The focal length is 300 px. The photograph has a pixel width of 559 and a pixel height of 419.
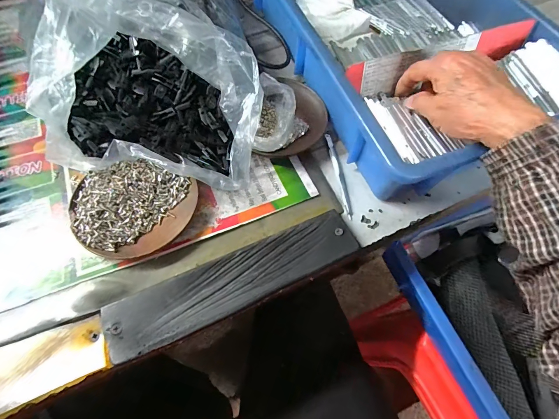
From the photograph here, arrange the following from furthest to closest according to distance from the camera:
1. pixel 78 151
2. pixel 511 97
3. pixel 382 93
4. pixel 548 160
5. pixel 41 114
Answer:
1. pixel 382 93
2. pixel 78 151
3. pixel 41 114
4. pixel 511 97
5. pixel 548 160

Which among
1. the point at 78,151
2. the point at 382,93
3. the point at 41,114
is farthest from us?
the point at 382,93

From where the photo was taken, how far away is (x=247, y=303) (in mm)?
259

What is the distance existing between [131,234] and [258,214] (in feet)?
0.39

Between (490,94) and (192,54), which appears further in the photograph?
(192,54)

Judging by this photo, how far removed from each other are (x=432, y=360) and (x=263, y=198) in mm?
300

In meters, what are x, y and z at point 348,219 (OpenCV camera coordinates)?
(0.070, 0.010, 0.310)

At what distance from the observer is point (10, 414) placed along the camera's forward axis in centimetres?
22.3

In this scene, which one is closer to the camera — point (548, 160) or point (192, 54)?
point (548, 160)

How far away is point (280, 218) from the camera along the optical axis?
0.30 meters

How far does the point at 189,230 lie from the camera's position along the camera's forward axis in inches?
11.43

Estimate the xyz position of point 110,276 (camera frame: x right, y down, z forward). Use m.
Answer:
(-0.150, 0.059, 0.269)

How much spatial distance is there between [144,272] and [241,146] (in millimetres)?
147

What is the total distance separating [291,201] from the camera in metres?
0.31

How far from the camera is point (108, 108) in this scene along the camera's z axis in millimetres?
333

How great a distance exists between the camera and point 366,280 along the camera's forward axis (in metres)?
0.91

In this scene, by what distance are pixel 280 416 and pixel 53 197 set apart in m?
0.35

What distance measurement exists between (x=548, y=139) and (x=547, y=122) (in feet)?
0.04

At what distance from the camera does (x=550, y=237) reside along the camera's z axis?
205mm

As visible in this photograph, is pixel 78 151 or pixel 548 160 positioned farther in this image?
pixel 78 151

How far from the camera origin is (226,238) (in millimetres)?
293

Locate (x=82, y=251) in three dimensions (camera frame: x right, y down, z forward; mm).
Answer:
(-178, 38, 273)

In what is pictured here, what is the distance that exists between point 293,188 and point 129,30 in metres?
0.20
